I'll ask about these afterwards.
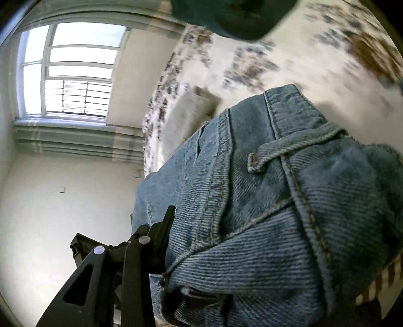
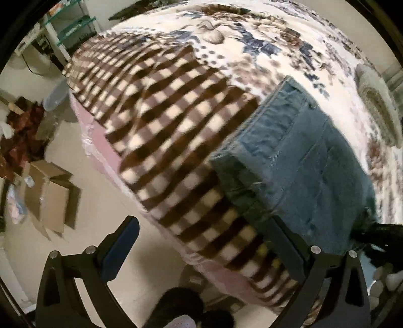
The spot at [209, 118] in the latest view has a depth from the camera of 18.2 cm.
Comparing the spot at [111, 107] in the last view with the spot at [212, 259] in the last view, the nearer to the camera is the spot at [212, 259] in the last view.
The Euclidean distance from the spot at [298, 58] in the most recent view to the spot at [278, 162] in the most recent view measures 29.8 cm.
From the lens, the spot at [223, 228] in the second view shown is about 16.7 cm away.
